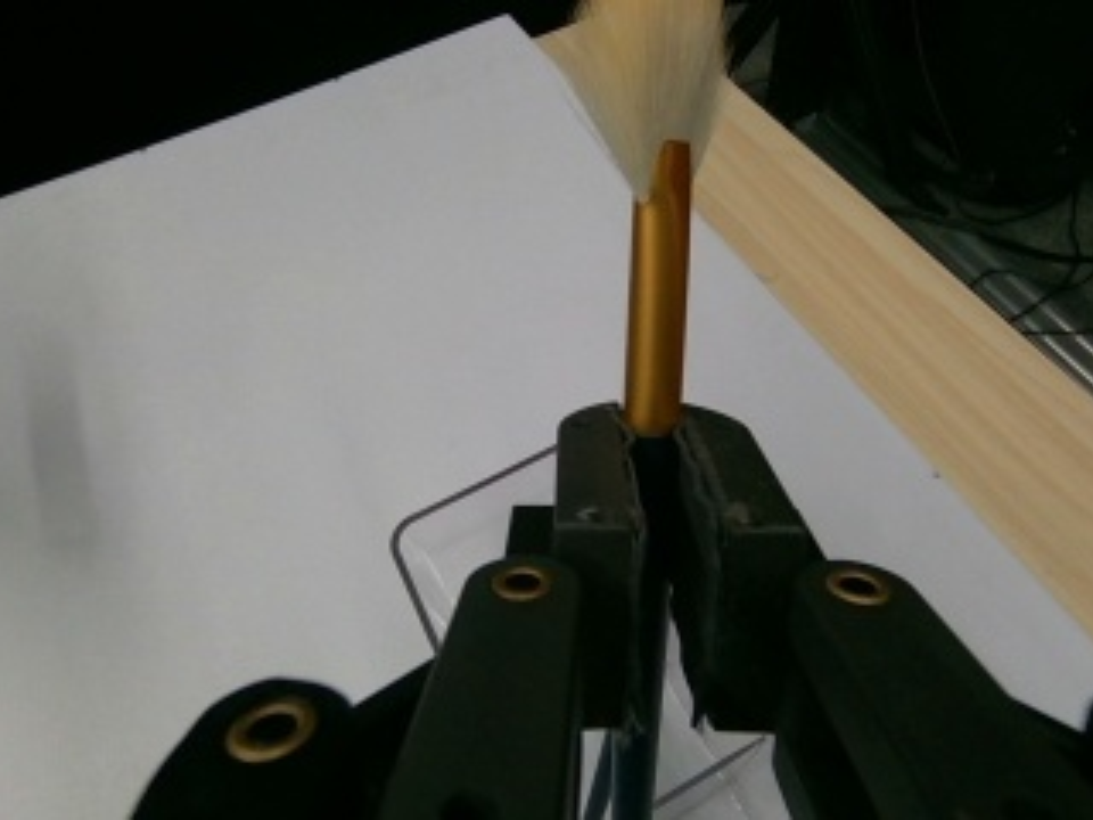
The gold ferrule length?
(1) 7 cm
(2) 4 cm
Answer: (2) 4 cm
